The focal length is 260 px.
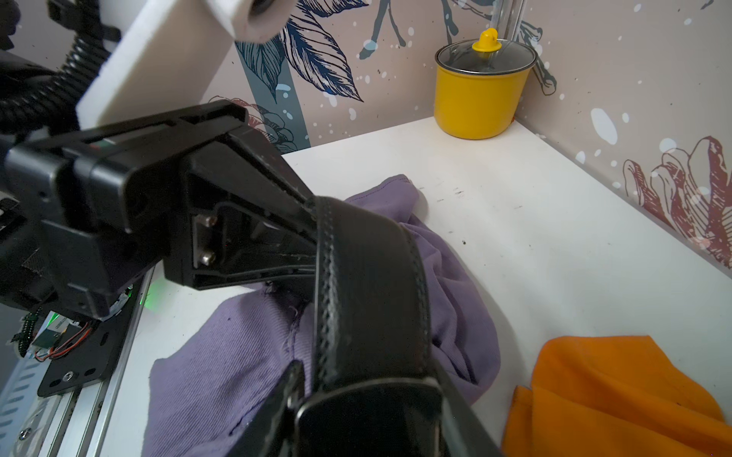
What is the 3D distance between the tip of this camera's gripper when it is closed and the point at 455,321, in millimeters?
166

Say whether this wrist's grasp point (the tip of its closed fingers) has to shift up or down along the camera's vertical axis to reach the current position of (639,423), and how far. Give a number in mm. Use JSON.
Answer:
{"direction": "down", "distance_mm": 97}

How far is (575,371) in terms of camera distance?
0.797ft

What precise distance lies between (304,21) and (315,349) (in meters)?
0.557

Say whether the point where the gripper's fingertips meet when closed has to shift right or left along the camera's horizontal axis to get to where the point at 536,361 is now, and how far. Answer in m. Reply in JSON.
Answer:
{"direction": "right", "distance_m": 0.177}

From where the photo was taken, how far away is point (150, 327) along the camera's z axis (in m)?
0.327

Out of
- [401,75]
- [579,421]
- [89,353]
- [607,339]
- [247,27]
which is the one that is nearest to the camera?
[247,27]

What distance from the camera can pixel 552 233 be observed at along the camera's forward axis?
0.362 meters

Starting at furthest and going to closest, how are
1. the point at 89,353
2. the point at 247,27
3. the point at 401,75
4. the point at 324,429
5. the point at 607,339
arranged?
the point at 401,75, the point at 89,353, the point at 607,339, the point at 247,27, the point at 324,429

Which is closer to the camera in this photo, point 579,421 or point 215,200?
point 215,200

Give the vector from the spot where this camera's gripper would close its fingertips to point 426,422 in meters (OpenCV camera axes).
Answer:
(0.015, -0.003, -0.029)

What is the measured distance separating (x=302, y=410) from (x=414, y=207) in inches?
14.65

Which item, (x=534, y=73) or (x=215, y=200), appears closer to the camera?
(x=215, y=200)

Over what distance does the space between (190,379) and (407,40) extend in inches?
24.20

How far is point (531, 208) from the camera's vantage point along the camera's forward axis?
39.3 centimetres

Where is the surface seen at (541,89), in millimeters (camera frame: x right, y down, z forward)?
(362, -259, 522)

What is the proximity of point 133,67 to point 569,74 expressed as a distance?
2.052 feet

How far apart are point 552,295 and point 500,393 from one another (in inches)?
5.19

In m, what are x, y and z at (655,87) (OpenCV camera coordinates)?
(0.411, -0.183, 0.361)

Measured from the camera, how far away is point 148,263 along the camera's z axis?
10.8cm

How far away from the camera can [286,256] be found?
0.433 ft

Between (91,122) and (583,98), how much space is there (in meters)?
0.629

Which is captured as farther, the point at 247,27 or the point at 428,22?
the point at 428,22

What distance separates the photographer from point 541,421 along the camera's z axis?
0.701 ft

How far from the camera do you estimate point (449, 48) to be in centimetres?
50.1

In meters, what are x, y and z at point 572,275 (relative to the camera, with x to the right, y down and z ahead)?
(0.260, 0.058, 0.320)

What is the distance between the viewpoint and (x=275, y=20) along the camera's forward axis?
4.00 inches
